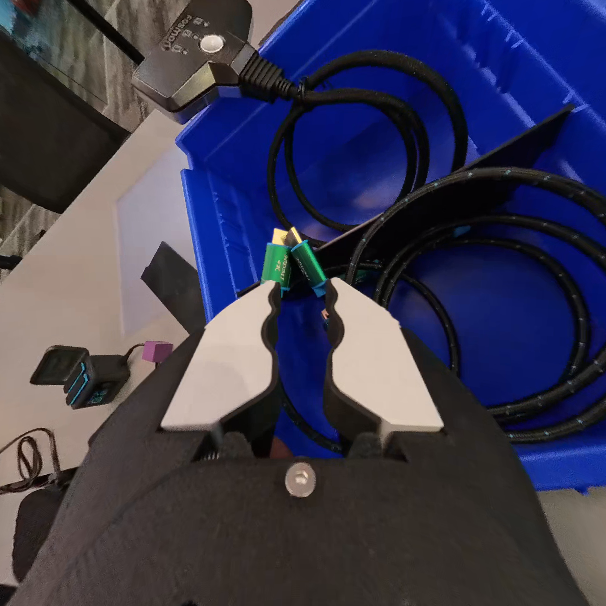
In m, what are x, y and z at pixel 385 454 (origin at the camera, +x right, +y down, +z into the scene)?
(0.021, 0.039, 0.065)

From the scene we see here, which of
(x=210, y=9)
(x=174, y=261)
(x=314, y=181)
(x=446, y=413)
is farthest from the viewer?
(x=174, y=261)

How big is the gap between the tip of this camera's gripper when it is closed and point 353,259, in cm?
3.2

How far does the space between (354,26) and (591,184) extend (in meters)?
0.17

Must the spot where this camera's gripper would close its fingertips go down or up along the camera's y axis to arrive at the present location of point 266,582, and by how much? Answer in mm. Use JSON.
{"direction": "down", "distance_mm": 52}

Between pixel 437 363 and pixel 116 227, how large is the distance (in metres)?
0.59

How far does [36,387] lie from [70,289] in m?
0.23

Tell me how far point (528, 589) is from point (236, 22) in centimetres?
27.3

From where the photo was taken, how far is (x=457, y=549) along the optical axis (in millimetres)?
41

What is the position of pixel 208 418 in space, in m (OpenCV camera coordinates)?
(-0.024, 0.029, 0.064)

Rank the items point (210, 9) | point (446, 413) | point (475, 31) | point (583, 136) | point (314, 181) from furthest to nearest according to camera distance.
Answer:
point (314, 181) > point (210, 9) > point (475, 31) > point (583, 136) > point (446, 413)

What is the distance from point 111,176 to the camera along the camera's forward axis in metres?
0.53

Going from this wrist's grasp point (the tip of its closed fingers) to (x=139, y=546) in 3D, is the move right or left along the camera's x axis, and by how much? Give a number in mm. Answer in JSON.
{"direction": "left", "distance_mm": 27}

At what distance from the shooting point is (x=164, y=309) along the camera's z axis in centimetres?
37.4

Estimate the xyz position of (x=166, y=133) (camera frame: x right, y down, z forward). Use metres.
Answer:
(-0.235, -0.293, 0.439)

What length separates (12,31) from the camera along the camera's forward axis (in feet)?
11.77

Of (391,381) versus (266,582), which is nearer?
(266,582)

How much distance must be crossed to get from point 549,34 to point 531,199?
0.08 metres

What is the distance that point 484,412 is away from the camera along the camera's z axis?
0.213 feet

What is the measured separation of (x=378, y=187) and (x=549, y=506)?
0.804ft

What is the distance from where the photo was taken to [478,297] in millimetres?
177

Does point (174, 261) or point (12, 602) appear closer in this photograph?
point (12, 602)

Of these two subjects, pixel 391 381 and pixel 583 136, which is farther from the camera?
pixel 583 136

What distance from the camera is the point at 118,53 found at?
2395 millimetres

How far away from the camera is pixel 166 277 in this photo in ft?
1.26

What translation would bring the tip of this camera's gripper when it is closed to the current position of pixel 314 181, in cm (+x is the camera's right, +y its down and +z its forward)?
(1.2, -11.3, 11.5)

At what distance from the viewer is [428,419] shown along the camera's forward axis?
0.06 m
